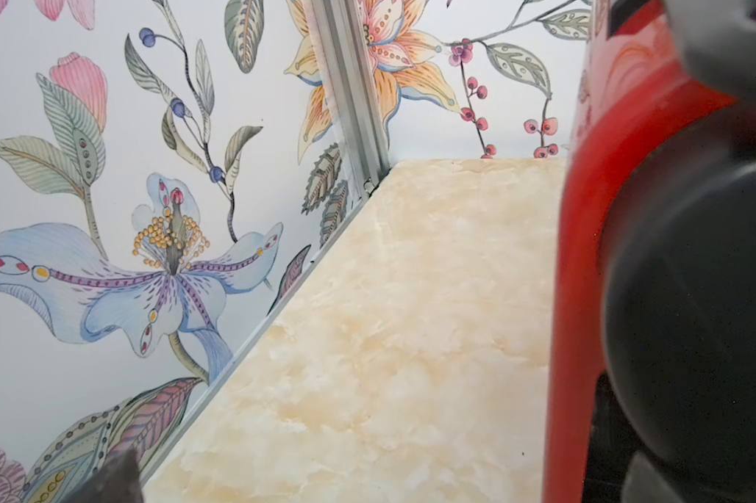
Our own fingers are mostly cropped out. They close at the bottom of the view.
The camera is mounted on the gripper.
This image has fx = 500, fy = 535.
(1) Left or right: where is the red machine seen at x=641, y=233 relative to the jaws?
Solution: right
